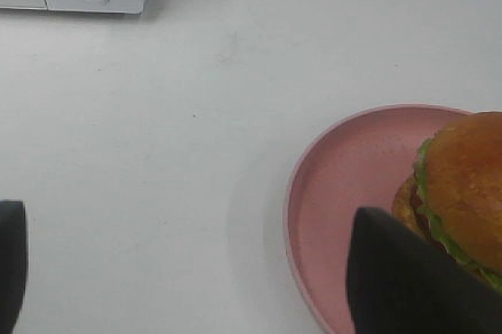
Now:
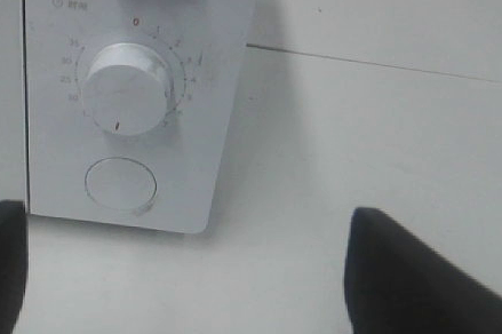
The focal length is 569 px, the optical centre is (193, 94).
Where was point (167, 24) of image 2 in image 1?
out of view
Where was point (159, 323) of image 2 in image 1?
[117, 56]
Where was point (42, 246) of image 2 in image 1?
[58, 28]
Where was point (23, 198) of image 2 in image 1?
[42, 1]
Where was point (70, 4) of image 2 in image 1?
out of view
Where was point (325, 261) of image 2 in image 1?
[218, 23]
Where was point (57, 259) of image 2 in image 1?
[66, 33]
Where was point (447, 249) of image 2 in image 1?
[300, 12]
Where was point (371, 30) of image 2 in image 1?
out of view
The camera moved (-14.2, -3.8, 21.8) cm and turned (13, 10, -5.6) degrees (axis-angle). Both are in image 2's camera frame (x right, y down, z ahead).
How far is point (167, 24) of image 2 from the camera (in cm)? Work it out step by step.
In image 1: out of view, so can't triangulate
Estimated depth ≈ 23.3 cm
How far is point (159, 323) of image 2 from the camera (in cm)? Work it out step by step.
In image 1: (117, 56)
Lens distortion: small
With the camera's turn undone = (117, 56) rotated by (-13, -10, 5.6) degrees = (9, 174)
Parallax in x = 9 - 159 = -150 px
Pixels from centre = 9 - 193 = -184 px
Depth = (focal length · move right - pixels from centre · move ahead) / parallax = (569 · (-14.2) - (-184) · 21.8) / (-150) = (-8079.8 - (-4011.2)) / (-150) = -4068.6 / (-150) = 27.1 cm
